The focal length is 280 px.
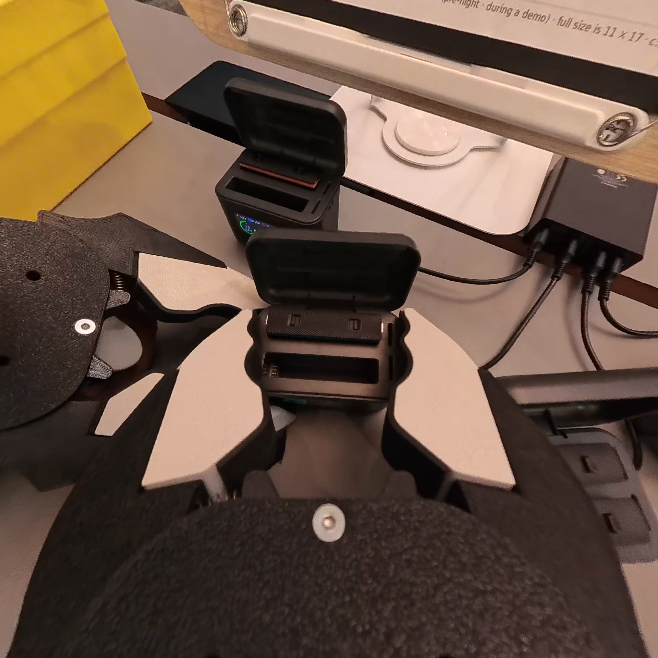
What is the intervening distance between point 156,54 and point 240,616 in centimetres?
51.6

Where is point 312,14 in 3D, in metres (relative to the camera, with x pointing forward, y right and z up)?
(0.144, -0.009, 0.164)

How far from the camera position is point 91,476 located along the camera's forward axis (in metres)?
0.06

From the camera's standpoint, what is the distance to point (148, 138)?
0.27 meters

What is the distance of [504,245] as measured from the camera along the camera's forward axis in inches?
8.94

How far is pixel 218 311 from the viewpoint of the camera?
14.7 cm

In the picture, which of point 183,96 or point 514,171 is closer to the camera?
point 514,171

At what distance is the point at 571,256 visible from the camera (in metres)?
0.20

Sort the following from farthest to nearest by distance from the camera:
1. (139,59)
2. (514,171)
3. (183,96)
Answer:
(139,59) > (183,96) > (514,171)

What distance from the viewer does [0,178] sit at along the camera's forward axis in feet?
0.65

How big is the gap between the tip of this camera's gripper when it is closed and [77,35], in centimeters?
28.2

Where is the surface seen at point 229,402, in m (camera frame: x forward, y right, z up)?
(0.078, -0.028, -0.021)

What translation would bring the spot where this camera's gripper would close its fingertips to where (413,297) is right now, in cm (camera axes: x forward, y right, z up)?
(6.1, 6.2, 1.4)

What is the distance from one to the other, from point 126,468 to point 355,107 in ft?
1.16

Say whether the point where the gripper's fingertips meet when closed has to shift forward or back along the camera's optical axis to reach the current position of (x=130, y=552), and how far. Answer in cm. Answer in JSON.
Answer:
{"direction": "back", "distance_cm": 9.5}

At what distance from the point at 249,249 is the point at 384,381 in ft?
0.28

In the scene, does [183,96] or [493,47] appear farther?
[183,96]

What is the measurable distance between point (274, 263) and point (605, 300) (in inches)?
8.79

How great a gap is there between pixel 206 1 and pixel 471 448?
0.873 ft

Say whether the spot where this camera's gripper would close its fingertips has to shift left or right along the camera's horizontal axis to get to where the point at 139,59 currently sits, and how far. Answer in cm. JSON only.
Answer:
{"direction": "left", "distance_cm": 22.7}

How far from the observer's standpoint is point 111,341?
0.13 m

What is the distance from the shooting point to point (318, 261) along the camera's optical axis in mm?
126

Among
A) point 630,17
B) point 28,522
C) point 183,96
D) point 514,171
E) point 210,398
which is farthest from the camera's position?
point 183,96

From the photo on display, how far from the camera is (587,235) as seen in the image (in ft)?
0.64

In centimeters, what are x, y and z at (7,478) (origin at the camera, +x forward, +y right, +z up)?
(15.7, -18.3, -8.5)

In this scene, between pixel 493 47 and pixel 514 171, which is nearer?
pixel 493 47

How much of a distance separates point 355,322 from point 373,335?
0.01 meters
